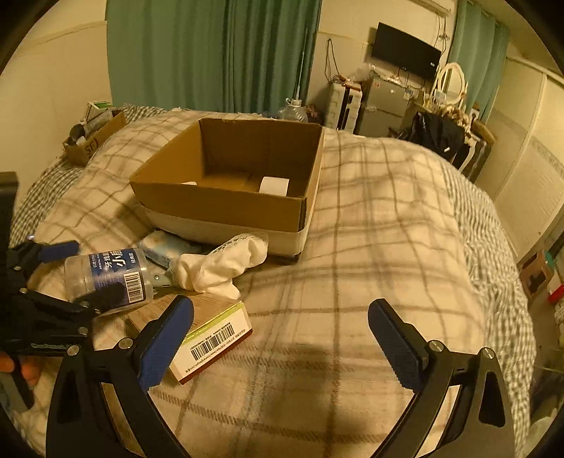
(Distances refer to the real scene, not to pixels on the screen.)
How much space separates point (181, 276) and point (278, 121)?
263 mm

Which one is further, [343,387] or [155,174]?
[155,174]

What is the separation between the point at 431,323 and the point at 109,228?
376 millimetres

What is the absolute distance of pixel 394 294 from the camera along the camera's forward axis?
0.539 feet

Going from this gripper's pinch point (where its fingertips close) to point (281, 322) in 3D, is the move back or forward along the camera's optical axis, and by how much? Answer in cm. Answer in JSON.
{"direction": "forward", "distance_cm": 3.5}

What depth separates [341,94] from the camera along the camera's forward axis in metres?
1.531

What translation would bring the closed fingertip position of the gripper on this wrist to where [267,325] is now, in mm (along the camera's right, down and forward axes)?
(-12, 35, 35)

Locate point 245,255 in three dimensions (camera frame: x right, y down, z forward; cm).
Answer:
(-3.3, 1.8, 19.7)

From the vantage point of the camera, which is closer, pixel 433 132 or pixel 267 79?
pixel 433 132

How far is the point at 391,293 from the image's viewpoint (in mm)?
167

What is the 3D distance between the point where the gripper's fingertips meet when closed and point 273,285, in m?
0.088

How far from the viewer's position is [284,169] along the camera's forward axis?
1.213ft

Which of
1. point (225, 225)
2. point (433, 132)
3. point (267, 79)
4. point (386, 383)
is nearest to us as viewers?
point (386, 383)

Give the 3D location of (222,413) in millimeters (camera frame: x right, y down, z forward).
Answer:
(-36, 110, 97)

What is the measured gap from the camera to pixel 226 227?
0.755 feet

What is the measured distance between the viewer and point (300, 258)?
0.263 metres

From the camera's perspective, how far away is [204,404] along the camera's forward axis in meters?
0.103

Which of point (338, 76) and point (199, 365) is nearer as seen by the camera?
point (199, 365)

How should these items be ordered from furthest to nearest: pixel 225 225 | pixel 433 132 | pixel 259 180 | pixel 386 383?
pixel 433 132
pixel 259 180
pixel 225 225
pixel 386 383

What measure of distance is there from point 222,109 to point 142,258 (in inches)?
97.68

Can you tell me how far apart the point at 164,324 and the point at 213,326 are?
63mm

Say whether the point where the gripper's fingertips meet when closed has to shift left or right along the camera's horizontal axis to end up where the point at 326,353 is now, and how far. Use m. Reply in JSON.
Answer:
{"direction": "right", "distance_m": 0.028}

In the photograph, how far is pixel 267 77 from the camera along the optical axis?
186.5 centimetres

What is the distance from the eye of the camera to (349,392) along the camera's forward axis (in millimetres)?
99

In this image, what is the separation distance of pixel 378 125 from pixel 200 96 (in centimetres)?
164.6

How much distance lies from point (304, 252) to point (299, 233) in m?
0.057

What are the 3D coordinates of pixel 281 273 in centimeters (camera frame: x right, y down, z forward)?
(0.0, 4.0, 23.0)
